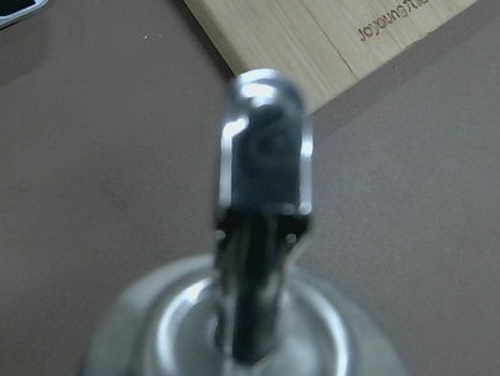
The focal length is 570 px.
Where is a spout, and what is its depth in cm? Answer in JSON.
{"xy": [266, 131], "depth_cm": 12.7}
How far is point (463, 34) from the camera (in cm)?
42.7
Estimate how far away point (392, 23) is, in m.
0.390
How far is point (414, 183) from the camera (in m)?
0.379
